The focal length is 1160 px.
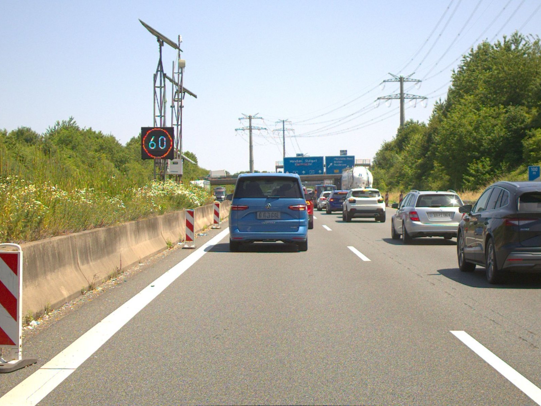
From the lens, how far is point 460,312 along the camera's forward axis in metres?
14.0

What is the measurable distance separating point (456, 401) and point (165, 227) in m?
19.9

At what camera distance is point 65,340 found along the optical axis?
11.4 m

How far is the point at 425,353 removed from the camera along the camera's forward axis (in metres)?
10.5

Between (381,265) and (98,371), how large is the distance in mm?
13028

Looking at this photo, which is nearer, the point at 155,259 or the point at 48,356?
the point at 48,356

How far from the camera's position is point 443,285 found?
17.8m

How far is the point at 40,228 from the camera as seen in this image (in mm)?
16255

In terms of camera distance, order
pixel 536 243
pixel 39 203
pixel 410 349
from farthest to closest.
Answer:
pixel 536 243 > pixel 39 203 > pixel 410 349

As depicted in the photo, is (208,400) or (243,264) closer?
(208,400)

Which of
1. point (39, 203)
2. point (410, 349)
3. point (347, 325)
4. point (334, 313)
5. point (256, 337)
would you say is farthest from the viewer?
point (39, 203)

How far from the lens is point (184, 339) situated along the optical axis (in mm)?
11613

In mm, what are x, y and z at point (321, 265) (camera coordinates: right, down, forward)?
(971, 1184, 22102)

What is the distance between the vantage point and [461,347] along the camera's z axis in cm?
1090

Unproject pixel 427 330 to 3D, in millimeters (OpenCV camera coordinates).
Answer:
(1659, 1329, 12216)

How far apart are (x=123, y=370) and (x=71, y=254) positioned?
6.24 metres

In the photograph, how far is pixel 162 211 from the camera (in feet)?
87.1

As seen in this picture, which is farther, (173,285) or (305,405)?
(173,285)

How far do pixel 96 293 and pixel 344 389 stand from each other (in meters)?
8.15

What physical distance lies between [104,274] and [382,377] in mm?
9199

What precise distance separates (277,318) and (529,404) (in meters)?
5.54

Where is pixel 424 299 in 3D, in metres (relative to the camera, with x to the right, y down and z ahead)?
(2.07, 1.29, 15.58)

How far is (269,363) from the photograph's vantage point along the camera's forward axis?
9.95 m
